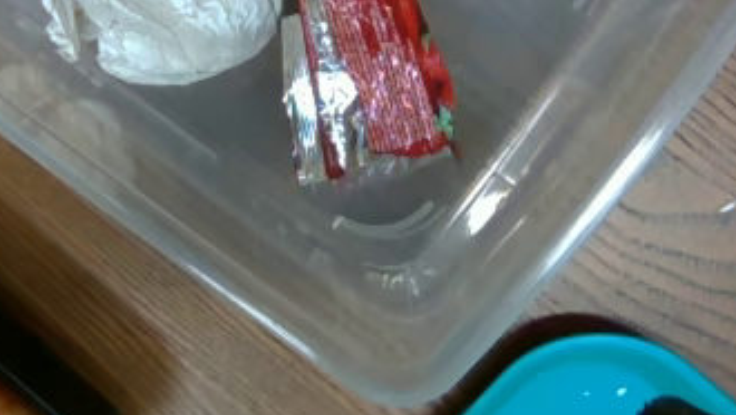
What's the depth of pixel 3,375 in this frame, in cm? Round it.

29 centimetres from the camera.

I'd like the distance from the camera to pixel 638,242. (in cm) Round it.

About 29 centimetres.

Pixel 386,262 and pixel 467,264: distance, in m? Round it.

They're about 0.03 metres apart.

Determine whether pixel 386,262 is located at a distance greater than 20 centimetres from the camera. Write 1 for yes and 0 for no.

1

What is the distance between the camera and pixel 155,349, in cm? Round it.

Close to 30 centimetres.

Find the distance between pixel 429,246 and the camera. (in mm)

It's 294 millimetres away.

